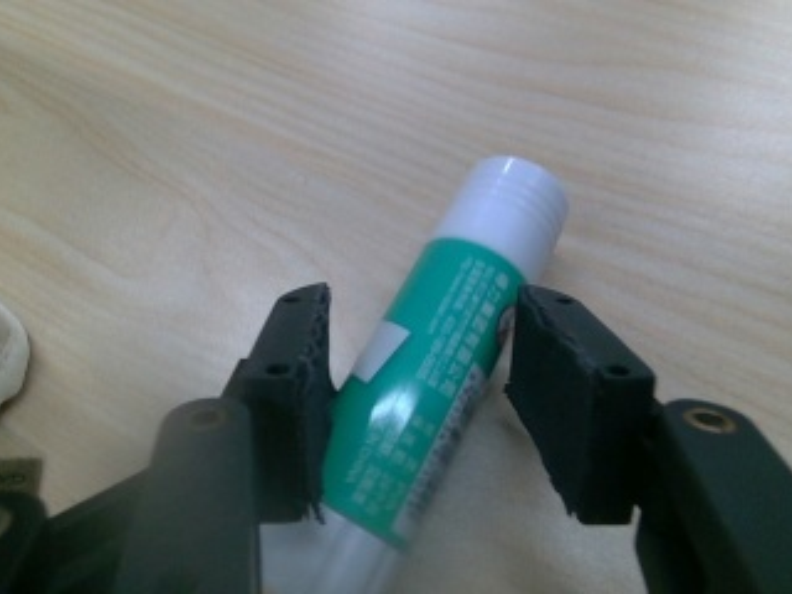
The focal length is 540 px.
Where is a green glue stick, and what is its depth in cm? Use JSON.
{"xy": [434, 372], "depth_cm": 8.4}
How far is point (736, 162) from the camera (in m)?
0.148
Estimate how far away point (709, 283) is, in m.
0.131
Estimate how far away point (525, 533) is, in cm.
10.7
